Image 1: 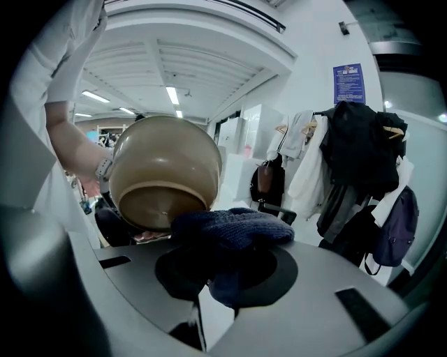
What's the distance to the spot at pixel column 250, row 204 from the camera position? 48.3 in
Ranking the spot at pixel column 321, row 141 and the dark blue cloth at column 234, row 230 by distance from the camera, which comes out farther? The spot at pixel column 321, row 141
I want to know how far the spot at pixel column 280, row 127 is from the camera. 32.0 in
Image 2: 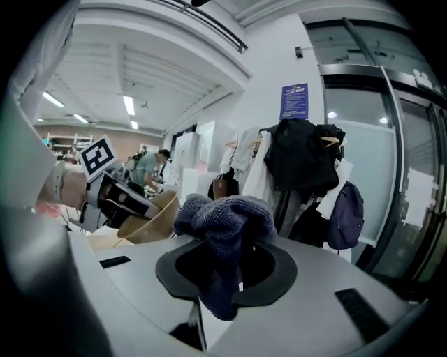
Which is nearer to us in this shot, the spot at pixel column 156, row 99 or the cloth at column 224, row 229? The cloth at column 224, row 229
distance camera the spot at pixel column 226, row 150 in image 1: 71.2 in
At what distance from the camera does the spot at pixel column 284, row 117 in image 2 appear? 36.6 in
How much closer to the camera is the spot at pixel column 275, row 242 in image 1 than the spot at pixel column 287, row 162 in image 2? 19.3 in
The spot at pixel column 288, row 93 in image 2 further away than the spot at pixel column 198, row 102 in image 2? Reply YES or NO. NO
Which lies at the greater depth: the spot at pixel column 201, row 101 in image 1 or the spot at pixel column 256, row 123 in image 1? The spot at pixel column 201, row 101 in image 1
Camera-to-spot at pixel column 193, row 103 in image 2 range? 93.3 in
